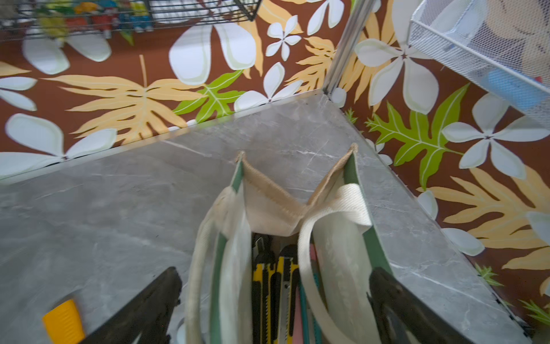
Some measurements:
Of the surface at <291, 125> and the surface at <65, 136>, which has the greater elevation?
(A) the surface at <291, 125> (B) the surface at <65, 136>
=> B
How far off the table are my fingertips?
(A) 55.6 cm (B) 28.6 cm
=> B
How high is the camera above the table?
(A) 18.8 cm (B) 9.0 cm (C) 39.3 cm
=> C
